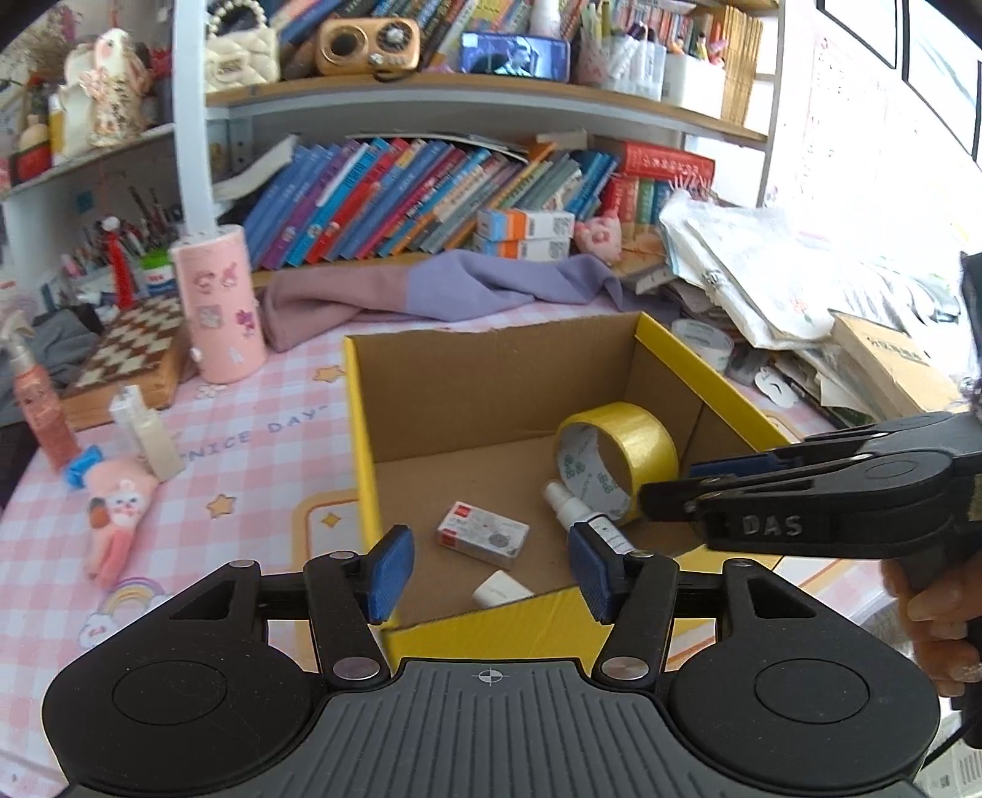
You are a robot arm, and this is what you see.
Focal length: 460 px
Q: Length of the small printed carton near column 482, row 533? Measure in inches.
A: 2.2 inches
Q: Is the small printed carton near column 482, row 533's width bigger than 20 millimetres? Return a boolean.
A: True
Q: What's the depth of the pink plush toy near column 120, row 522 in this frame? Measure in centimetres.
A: 25.0 centimetres
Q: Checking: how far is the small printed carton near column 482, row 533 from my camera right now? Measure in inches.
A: 11.7 inches
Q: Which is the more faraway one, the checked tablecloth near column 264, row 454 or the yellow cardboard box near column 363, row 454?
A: The checked tablecloth
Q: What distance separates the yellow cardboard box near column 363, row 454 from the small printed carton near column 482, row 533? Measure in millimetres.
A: 120 millimetres
